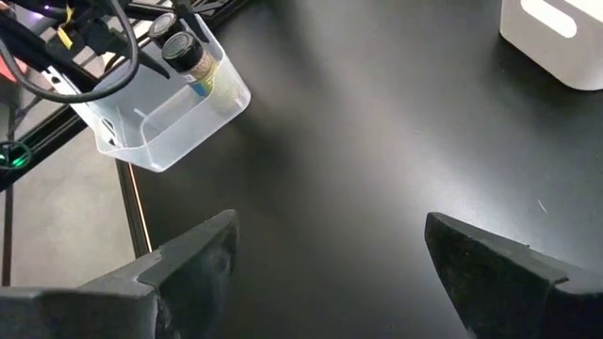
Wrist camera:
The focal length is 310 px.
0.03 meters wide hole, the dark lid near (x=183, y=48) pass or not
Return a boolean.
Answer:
false
